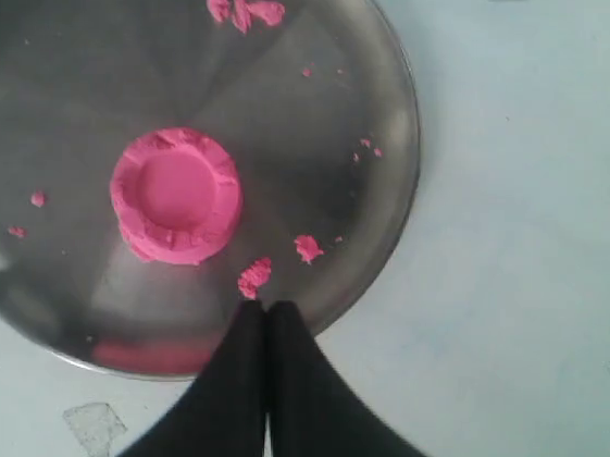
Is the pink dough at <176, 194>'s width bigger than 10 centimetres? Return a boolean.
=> False
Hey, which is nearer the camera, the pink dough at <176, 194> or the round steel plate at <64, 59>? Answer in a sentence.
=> Of the pink dough at <176, 194> and the round steel plate at <64, 59>, the one in front from the camera's view is the pink dough.
